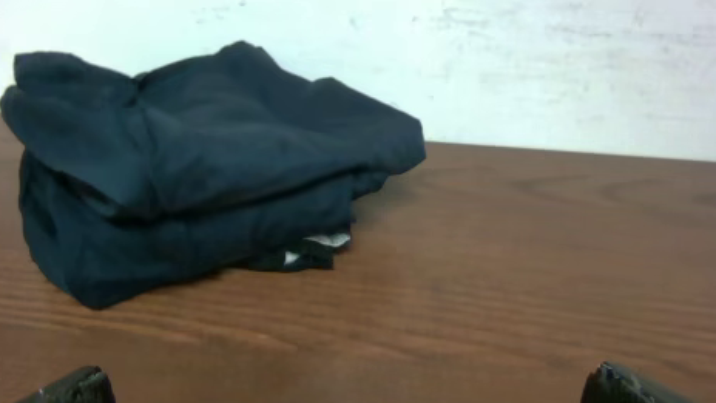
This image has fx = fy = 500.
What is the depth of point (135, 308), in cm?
34.6
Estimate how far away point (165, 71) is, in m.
0.49
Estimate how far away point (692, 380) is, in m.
0.32
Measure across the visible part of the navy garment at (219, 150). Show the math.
True span ≈ 29.2 cm
Opposite edges: (20, 189), (407, 114)
Span in pixels = sqrt((407 - 20)^2 + (189 - 114)^2) = 394 px
